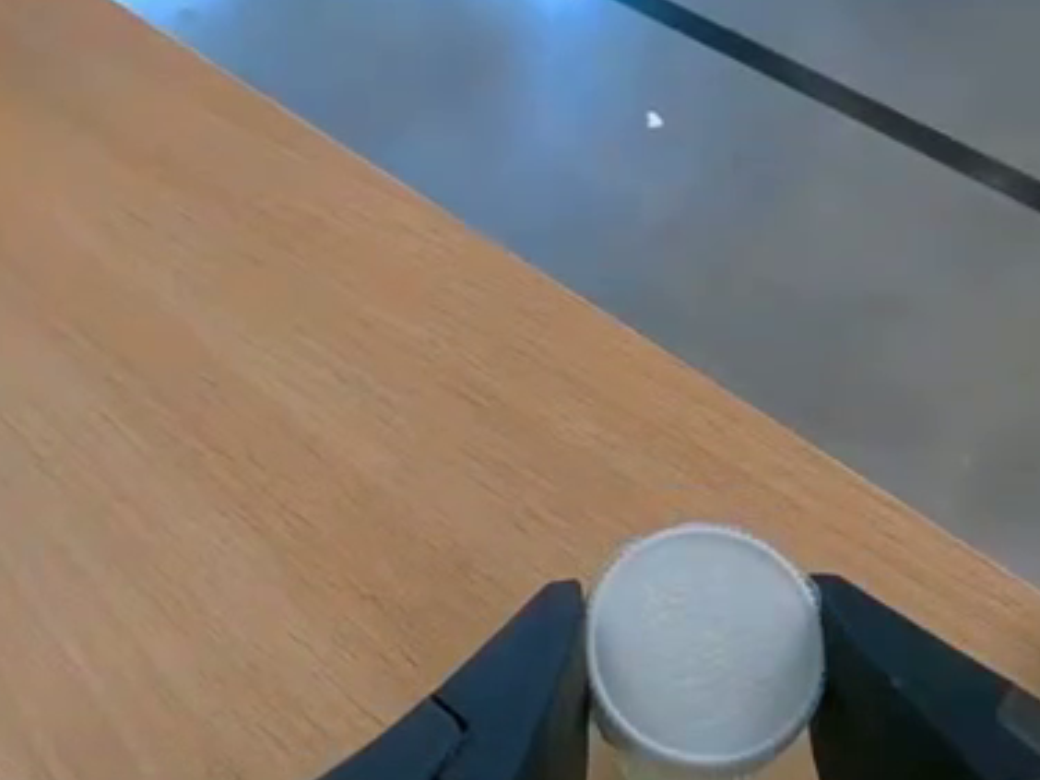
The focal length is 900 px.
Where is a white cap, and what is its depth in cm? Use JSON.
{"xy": [703, 643], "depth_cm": 9.4}
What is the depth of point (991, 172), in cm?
155.4
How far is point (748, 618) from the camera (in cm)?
9.6
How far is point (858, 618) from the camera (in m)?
0.09
